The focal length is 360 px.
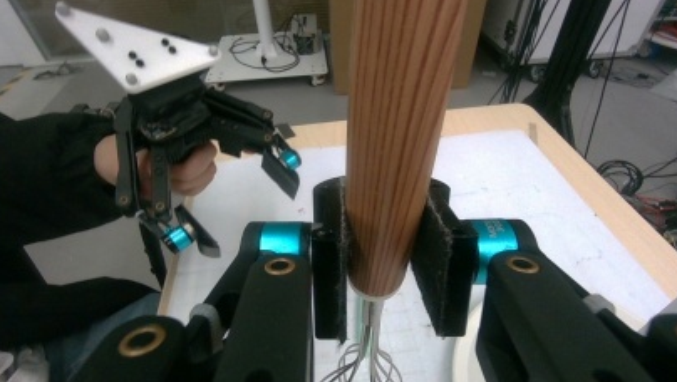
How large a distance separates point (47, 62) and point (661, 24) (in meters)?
3.801

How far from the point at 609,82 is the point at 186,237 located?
8.130 feet

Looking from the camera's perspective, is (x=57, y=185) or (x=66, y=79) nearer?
(x=57, y=185)

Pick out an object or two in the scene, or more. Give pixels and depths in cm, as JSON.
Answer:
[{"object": "wooden handle", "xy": [399, 126], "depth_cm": 6.9}]

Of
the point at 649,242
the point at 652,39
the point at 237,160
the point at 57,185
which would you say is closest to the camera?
the point at 57,185

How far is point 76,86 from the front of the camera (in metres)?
2.122

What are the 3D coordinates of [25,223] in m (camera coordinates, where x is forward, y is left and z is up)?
(0.336, 0.290, -0.030)

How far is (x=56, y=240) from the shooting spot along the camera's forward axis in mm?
1325

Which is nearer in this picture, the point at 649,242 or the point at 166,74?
the point at 166,74

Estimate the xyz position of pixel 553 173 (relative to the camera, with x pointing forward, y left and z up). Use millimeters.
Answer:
(501, -299, 24)

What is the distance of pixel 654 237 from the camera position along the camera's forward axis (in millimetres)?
430

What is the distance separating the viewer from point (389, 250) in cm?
9.0

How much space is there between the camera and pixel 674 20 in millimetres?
2120

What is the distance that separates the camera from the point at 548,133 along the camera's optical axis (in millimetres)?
601

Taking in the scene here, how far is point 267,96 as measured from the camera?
196.1cm

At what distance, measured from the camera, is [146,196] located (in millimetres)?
249

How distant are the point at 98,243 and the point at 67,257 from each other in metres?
0.100

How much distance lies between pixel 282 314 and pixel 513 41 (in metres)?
2.294
